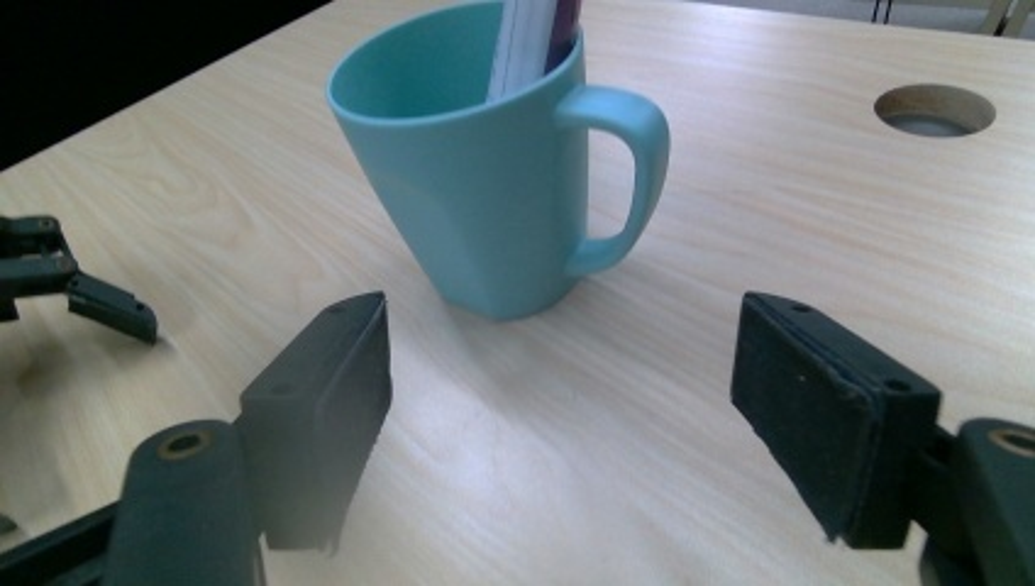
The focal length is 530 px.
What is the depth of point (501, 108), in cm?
14.8
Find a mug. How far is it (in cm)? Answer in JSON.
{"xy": [477, 164], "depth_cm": 15.9}
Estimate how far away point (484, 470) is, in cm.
18.4
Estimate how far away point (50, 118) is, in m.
0.977
